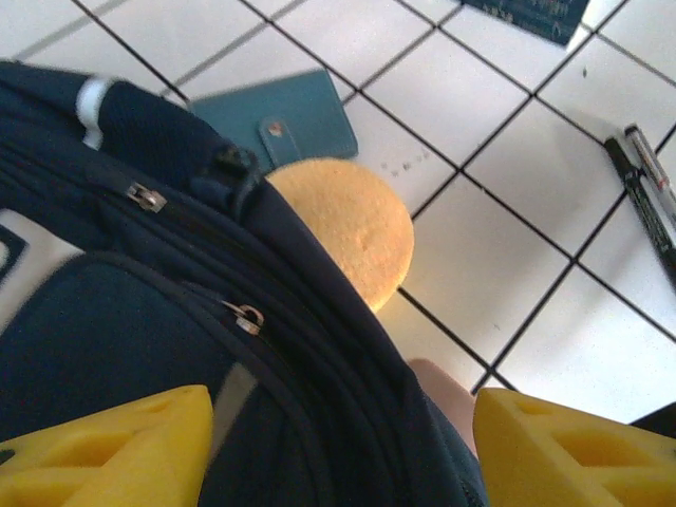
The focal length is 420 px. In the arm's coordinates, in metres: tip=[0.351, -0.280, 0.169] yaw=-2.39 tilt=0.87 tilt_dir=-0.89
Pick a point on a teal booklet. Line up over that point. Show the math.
Teal booklet: pixel (552, 20)
Where the gripper would land: (318, 423)
Error right in the picture ≈ 0.192 m
Error up in the picture ≈ 0.316 m
Picture right, in the arm's axes = (cos(yaw), sin(yaw)) = (cos(-2.39), sin(-2.39)) = (-0.731, -0.683)
Picture up, in the arm's axes = (-sin(yaw), cos(yaw)) = (0.683, -0.731)
Move = error right × picture right + error up × picture up = 0.192 × (-0.731, -0.683) + 0.316 × (0.683, -0.731) = (0.075, -0.362) m
Target = tip + move = (0.351, -0.280) + (0.075, -0.362) = (0.426, -0.642) m
Length of the move = √(0.075² + (-0.362)²) = 0.370 m
Lined up before the move (within 0.02 m)? 0.370 ≥ 0.02, so no
